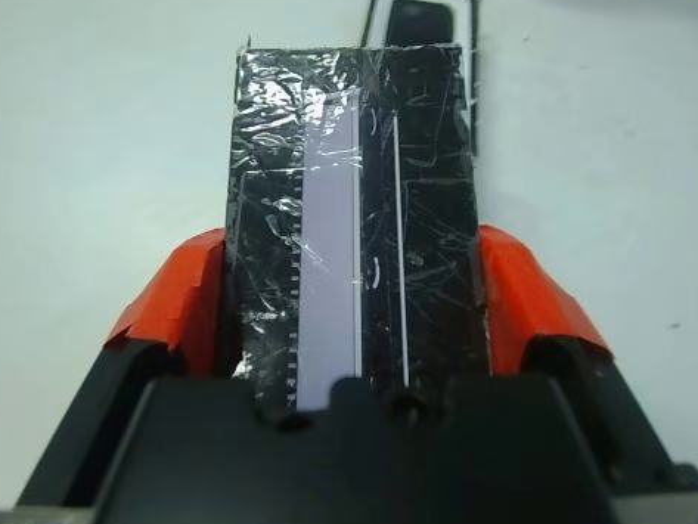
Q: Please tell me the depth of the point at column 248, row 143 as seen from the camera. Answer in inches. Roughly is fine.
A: Around 5 in.
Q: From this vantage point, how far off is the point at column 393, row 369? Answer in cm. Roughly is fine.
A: Somewhere near 10 cm.
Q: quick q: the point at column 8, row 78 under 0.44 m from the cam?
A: yes
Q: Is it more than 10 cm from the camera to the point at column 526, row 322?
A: no
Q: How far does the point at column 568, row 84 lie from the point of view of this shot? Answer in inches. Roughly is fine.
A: The point at column 568, row 84 sits about 8 in away.
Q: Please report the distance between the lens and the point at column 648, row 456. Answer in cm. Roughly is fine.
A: Maybe 6 cm.
